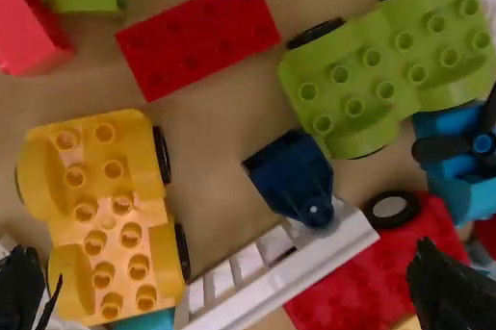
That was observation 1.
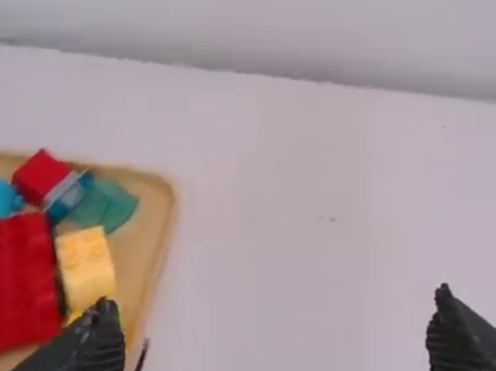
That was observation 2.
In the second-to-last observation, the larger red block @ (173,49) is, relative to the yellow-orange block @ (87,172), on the right.
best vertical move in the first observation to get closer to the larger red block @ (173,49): up
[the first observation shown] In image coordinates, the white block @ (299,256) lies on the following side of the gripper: right.
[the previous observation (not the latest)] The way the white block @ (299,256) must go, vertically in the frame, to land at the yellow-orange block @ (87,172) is up.
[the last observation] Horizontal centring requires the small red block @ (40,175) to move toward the right.
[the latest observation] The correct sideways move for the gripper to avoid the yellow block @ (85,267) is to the right.
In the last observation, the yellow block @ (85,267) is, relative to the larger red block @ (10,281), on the right.
